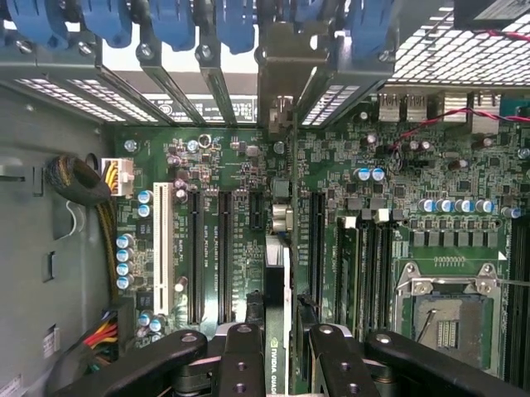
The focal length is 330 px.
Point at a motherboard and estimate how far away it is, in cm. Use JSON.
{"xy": [391, 231], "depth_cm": 22.3}
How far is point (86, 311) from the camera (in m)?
0.196
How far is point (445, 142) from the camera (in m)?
0.223
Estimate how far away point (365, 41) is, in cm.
10.3
